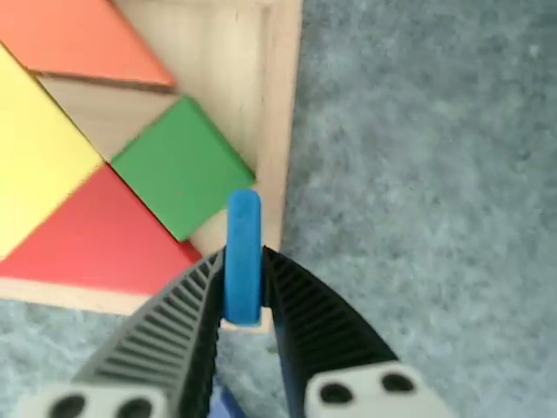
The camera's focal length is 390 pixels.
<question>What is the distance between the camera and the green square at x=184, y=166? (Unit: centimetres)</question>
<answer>13.1 cm</answer>
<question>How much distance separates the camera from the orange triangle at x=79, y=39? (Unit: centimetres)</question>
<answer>12.3 cm</answer>
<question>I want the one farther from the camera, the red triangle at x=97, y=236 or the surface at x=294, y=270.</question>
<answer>the red triangle at x=97, y=236</answer>
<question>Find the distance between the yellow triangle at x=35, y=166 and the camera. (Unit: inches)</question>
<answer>5.4 in</answer>
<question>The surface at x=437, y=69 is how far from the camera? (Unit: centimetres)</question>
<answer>12.6 cm</answer>
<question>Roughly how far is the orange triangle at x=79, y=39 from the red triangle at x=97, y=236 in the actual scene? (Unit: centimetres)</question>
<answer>6.5 cm</answer>
